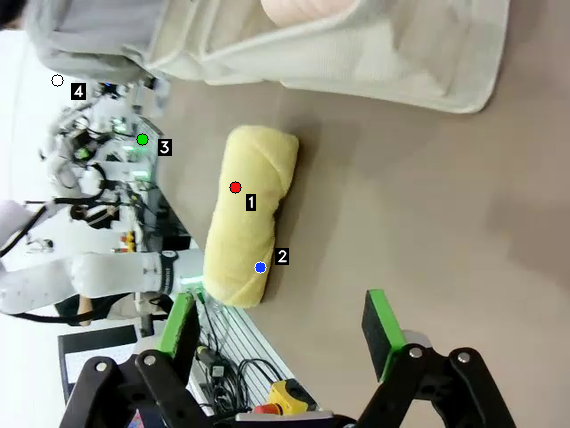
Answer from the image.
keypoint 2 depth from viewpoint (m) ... 0.37
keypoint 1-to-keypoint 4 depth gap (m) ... 3.02
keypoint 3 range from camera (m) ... 2.12
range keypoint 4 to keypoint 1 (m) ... 4.72
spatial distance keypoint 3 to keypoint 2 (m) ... 2.11
